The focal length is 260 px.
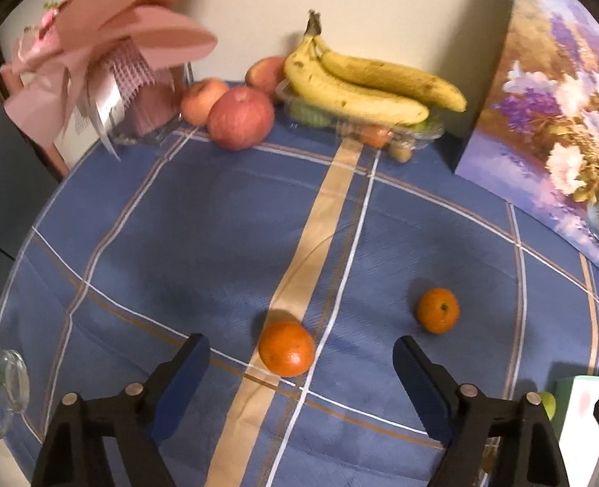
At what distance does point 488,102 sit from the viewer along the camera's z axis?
19.0 cm

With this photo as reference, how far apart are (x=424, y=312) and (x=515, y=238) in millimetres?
183

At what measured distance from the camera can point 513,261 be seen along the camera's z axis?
21.1 centimetres

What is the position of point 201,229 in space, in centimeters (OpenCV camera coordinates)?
(-9.0, -1.4, 22.1)

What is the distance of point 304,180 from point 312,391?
190 millimetres

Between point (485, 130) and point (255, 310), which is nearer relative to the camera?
point (255, 310)

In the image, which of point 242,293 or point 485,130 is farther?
point 485,130

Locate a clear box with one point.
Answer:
(428, 132)

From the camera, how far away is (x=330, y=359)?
0.170 m

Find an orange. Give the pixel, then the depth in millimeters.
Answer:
(287, 347), 149 millimeters

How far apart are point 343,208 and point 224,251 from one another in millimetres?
114

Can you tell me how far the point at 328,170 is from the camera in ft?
0.847

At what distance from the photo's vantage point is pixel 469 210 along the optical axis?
24.1 cm

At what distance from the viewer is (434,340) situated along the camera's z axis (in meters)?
0.176

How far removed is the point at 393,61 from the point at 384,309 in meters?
0.307

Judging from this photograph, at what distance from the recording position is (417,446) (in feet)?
0.442

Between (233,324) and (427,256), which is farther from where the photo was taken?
(427,256)

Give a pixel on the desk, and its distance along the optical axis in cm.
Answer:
(149, 229), 22.2 cm

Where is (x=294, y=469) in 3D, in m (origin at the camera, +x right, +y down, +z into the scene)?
(-0.004, 0.159, 0.129)

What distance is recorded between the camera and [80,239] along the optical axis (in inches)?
8.55
